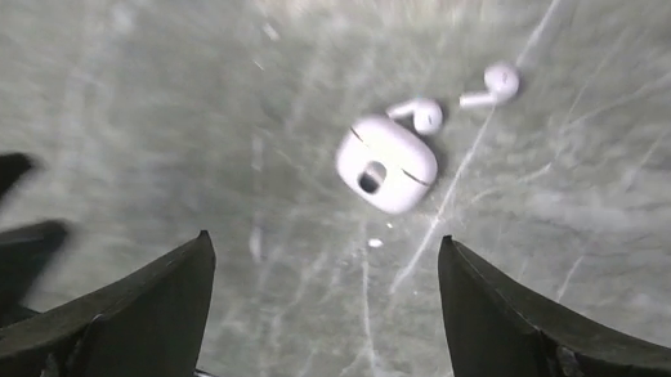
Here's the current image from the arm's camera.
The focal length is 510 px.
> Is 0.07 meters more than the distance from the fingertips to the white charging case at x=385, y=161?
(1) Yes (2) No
2
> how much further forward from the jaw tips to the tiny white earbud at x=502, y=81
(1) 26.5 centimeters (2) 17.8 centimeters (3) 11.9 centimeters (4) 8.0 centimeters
3
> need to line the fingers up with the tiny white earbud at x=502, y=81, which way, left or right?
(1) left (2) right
2
